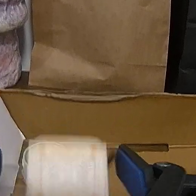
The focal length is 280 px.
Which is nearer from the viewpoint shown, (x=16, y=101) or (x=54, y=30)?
(x=16, y=101)

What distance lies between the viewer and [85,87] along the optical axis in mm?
413

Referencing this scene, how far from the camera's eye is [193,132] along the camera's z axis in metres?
0.31

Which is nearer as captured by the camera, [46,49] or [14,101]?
[14,101]

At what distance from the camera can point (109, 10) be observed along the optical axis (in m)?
0.38

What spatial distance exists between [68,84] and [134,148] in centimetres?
15.5

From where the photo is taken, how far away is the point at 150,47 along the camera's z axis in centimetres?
39.4

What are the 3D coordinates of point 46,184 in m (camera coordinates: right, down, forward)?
(-0.023, 0.040, 0.124)

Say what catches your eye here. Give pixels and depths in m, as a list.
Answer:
- brown paper bag [98, 1]: 0.374 m
- open cardboard box [136, 117]: 0.297 m

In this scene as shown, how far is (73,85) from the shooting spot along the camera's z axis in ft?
1.36

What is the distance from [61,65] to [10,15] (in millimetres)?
109

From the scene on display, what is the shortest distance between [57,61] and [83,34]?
0.193ft

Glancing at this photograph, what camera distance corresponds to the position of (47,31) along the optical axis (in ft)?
1.35

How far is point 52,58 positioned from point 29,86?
0.06m

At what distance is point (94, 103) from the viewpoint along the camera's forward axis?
0.28m

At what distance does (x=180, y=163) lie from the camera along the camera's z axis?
29.6cm

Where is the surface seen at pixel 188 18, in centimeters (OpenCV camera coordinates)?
(11.8, -10.0, 34.0)

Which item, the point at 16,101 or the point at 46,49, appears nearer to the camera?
the point at 16,101
